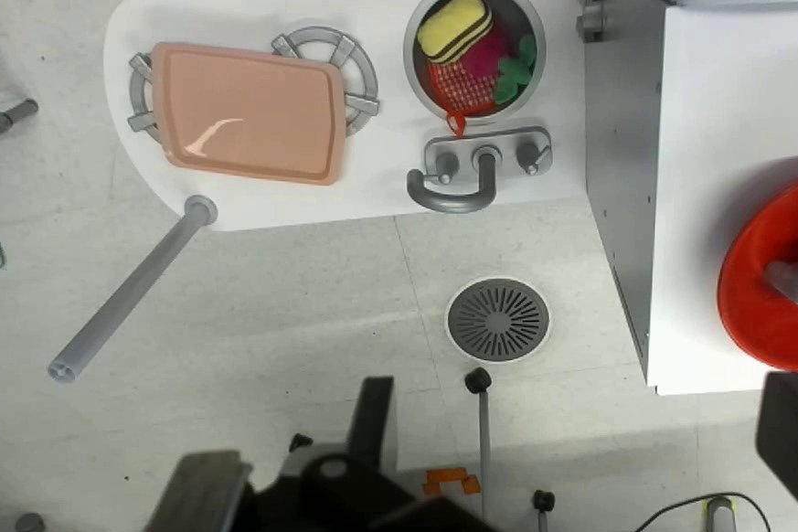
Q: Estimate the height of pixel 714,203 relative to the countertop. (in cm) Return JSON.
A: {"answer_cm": 0.0}
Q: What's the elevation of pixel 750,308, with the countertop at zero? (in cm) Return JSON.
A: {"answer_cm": 2.6}
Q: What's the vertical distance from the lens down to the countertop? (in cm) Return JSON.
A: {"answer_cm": 43.4}
